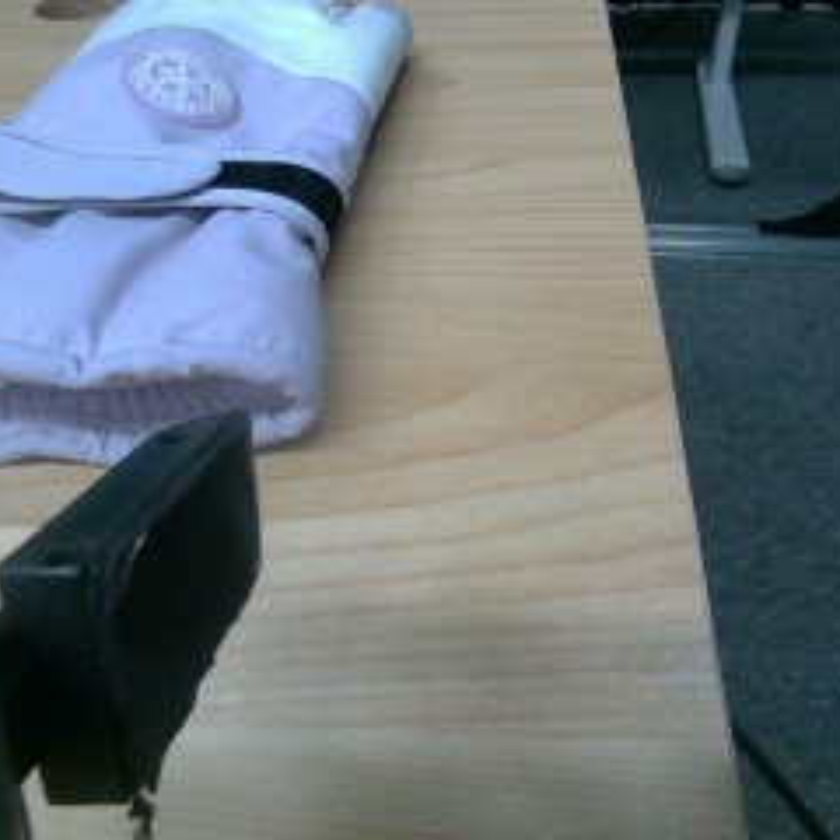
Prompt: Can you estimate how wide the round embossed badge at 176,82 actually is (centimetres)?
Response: 3 centimetres

